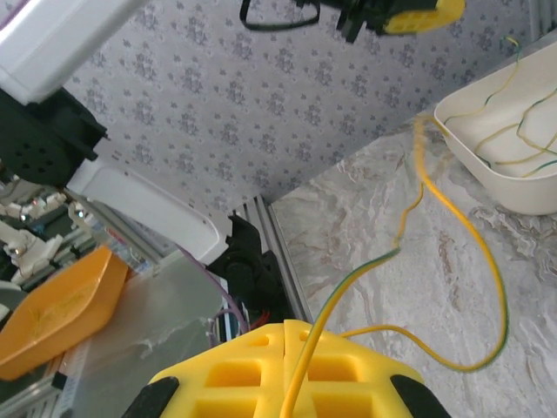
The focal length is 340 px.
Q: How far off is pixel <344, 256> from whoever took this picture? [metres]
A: 0.538
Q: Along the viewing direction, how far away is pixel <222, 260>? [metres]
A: 0.451
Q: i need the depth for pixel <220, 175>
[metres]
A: 0.767
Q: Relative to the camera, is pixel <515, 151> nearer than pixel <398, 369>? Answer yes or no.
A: No.
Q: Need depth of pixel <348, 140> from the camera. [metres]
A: 0.789
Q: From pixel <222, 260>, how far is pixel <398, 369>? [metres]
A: 0.400
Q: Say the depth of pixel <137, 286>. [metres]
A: 0.794
